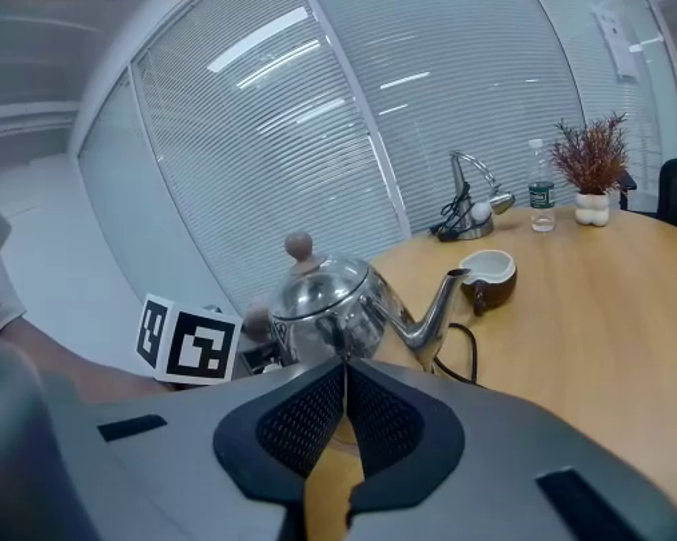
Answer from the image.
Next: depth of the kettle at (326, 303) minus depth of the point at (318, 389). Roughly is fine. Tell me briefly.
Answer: The kettle at (326, 303) sits 5 centimetres further back.
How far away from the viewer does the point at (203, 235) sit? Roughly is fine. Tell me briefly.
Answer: Around 96 centimetres.
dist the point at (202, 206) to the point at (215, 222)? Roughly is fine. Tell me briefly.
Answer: They're about 11 centimetres apart.
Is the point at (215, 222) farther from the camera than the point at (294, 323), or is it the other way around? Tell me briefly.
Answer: The point at (215, 222) lies farther out.
